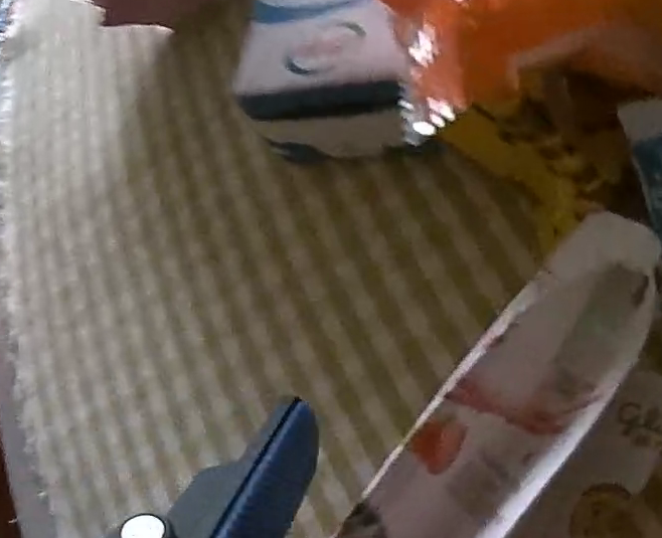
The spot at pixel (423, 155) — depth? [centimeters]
16.5 centimeters
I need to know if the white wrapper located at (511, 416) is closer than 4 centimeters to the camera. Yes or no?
no
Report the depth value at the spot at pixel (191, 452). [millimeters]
163 millimeters
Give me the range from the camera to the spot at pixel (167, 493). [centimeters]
16.1 centimeters
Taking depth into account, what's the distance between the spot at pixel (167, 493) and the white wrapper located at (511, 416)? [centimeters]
10.7 centimeters
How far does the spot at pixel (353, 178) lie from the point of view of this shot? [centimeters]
17.1 centimeters
